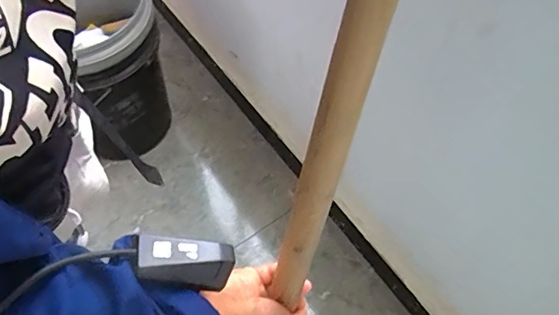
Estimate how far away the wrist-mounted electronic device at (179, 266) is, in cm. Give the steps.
Edge pixels: (136, 258), (233, 268)
Real span ~ 6.9 cm
Span in the image = sqrt((233 - 136)**2 + (268 - 258)**2) = 98 px
Focal length ~ 480 px
Depth = focal length * real span / span in the image = 480 * 6.9 / 98 = 33.8 cm
